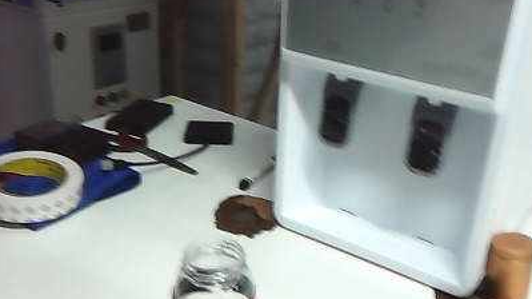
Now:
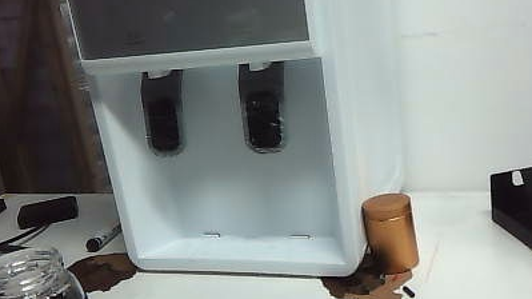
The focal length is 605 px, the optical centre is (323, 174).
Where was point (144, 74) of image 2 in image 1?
[332, 75]
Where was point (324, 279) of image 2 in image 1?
[437, 292]
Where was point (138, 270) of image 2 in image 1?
[277, 224]
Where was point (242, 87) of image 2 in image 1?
[414, 112]
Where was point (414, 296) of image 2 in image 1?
out of view
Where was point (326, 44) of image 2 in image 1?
[506, 104]
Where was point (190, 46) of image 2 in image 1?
[380, 67]
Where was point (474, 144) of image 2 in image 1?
out of view
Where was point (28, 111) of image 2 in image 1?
out of view
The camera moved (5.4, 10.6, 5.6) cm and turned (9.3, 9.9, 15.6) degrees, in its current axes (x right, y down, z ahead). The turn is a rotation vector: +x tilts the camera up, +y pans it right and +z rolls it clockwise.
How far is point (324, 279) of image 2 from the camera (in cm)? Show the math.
Same point in image 1: (437, 292)
Lens distortion: small
Without the rotation = (437, 292) rotated by (-9.3, -9.9, -15.6) degrees = (376, 371)
Disparity in y = 371 - 279 = 92 px
Pixels from centre = 371 - 174 = 197 px
Depth = (focal length * move down - pixels from centre * move ahead) / disparity = (605 * 10.6 - 197 * 5.6) / 92 = (6413 - 1103.2) / 92 = 5309.8 / 92 = 57.7 cm
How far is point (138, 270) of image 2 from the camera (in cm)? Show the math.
Same point in image 1: (277, 224)
Lens distortion: small
Without the rotation = (277, 224) rotated by (-9.3, -9.9, -15.6) degrees = (198, 353)
Disparity in y = 353 - 270 = 83 px
Pixels from centre = 353 - 174 = 179 px
Depth = (focal length * move down - pixels from centre * move ahead) / disparity = (605 * 10.6 - 179 * 5.6) / 83 = (6413 - 1002.4) / 83 = 5410.6 / 83 = 65.2 cm
